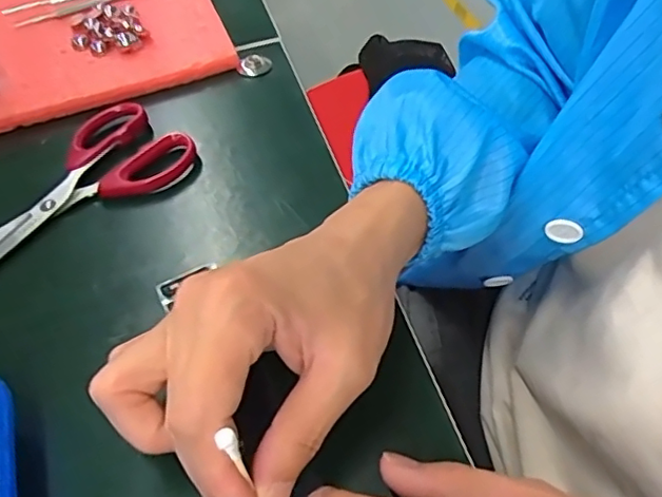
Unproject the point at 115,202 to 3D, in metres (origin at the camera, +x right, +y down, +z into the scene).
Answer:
(-0.127, -0.028, 0.372)

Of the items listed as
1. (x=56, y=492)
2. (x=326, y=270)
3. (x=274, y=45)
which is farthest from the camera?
(x=274, y=45)

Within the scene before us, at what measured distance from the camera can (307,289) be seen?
0.23 m

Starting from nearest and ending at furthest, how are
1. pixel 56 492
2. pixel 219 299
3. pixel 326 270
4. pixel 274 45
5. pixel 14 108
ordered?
pixel 219 299 → pixel 326 270 → pixel 56 492 → pixel 14 108 → pixel 274 45

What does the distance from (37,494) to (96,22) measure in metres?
0.33

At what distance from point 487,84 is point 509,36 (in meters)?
0.03

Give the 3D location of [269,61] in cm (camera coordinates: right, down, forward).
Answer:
(-4.3, -13.5, 43.7)

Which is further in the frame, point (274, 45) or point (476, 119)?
point (274, 45)

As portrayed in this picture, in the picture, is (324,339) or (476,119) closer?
(324,339)

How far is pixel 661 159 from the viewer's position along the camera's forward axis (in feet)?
0.78

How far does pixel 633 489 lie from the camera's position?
0.27 metres

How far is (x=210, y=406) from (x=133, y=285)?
14.6 cm

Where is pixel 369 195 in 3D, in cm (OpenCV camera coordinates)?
(2.0, -2.6, 29.6)

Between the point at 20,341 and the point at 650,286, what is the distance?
313 mm

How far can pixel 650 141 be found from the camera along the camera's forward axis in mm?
238

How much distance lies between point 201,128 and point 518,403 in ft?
0.91

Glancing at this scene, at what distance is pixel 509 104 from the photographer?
0.34m

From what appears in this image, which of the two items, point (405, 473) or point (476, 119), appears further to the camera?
point (476, 119)

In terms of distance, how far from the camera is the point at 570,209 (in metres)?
0.30

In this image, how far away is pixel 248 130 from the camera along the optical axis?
39.7cm

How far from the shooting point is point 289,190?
0.36 metres

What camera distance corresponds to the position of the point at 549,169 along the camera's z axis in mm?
296

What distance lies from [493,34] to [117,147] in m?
0.24
